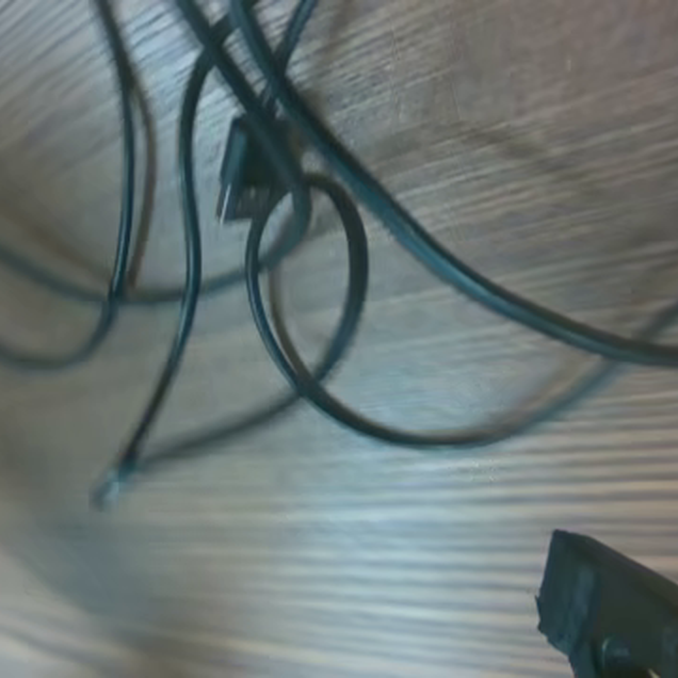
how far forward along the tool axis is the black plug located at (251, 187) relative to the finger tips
About 97 mm, forward only.
